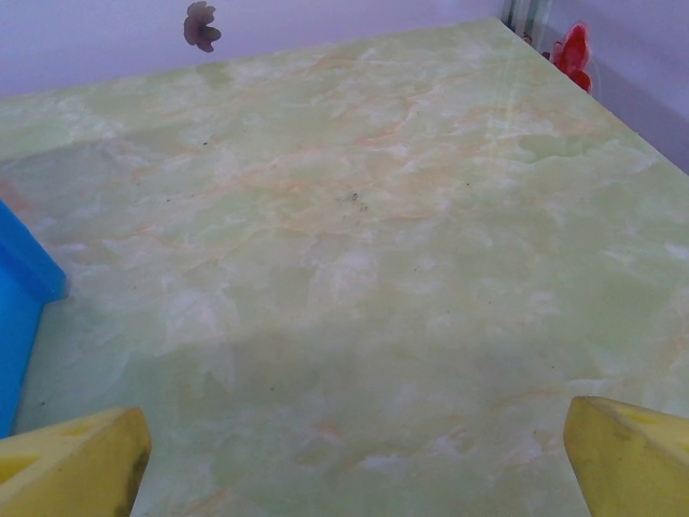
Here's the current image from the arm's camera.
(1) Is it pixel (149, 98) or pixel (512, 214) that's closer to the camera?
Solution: Pixel (512, 214)
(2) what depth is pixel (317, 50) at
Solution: 37.9 centimeters
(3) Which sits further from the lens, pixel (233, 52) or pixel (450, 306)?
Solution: Pixel (233, 52)
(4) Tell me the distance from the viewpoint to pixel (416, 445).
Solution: 15.2 centimeters
